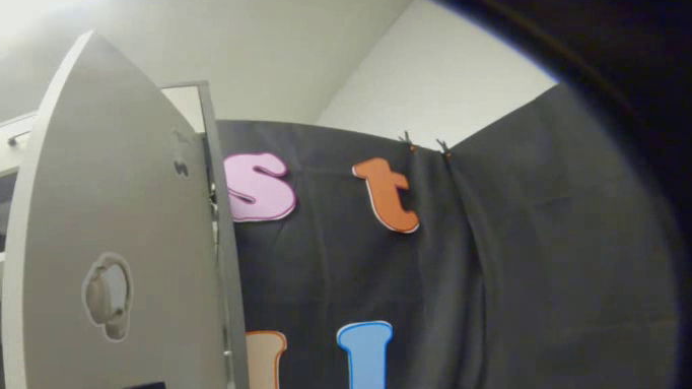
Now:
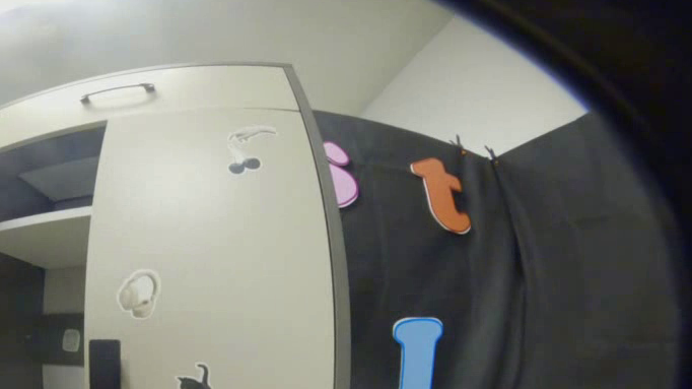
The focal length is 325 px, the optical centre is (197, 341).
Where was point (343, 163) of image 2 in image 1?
[280, 173]
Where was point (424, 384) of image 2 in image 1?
[377, 387]
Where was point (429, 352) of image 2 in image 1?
[379, 356]
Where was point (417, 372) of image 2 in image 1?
[368, 376]
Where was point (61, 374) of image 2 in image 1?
out of view
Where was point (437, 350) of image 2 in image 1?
[388, 353]
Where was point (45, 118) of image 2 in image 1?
out of view
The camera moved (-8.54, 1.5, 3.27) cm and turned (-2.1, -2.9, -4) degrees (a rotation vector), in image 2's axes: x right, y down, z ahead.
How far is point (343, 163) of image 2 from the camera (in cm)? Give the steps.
Match in image 1: (280, 173)
Lens distortion: too large to triangulate
Estimated depth ≈ 63.8 cm
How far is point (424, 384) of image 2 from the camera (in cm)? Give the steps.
Match in image 1: (377, 387)
Lens distortion: too large to triangulate
Estimated depth ≈ 63.0 cm
